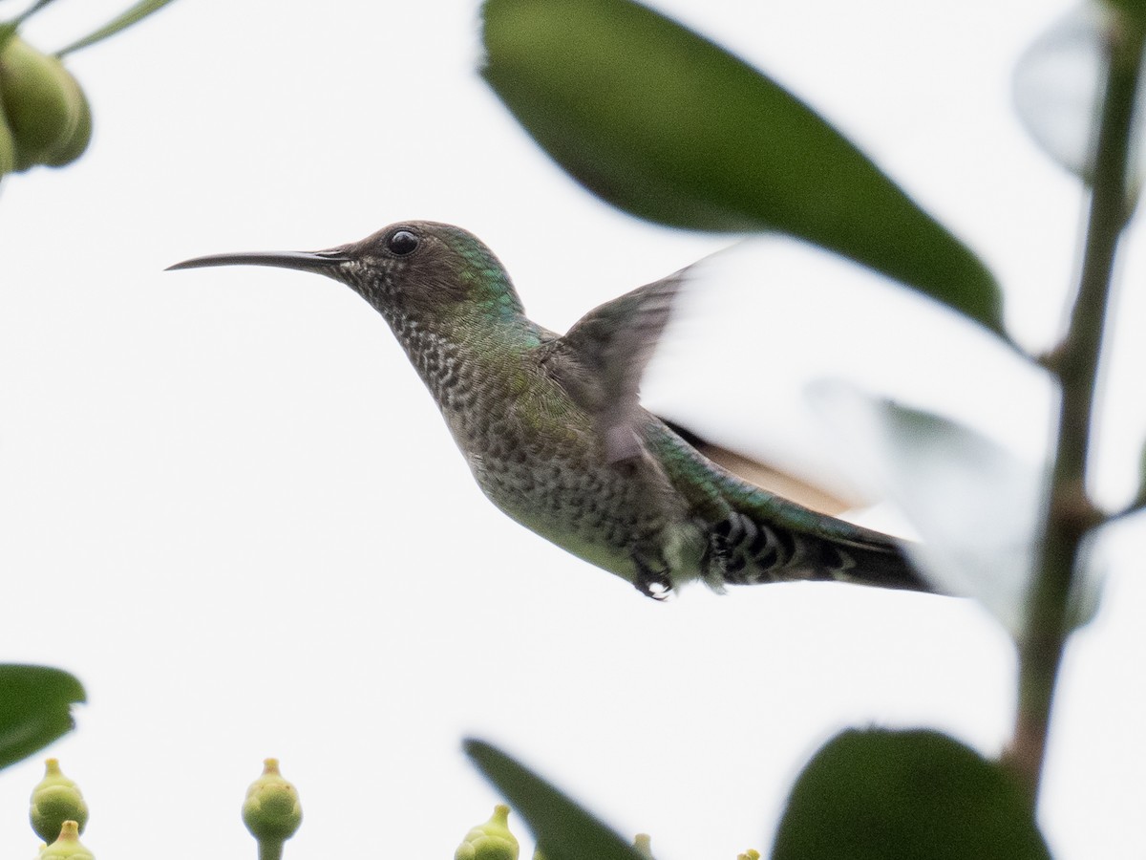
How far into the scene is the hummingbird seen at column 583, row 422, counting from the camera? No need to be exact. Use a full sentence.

Relative to the camera, the hummingbird seen at column 583, row 422 sits at a depth of 30cm.

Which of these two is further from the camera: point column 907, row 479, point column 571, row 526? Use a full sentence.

Of point column 907, row 479 and point column 571, row 526, the more distant from the viewpoint is point column 571, row 526.

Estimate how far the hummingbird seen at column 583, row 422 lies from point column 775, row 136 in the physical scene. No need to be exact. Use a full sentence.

A straight line from point column 775, row 136 to the hummingbird seen at column 583, row 422 would be 13cm long.

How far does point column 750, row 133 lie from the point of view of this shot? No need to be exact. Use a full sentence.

The distance from the camera to point column 750, row 133 comes out to 17cm.

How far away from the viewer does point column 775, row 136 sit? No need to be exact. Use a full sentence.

The z-distance from the camera to point column 775, row 136 is 17cm.

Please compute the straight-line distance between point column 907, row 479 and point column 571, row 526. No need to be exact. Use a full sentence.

The distance separating point column 907, row 479 and point column 571, row 526 is roughly 12cm.

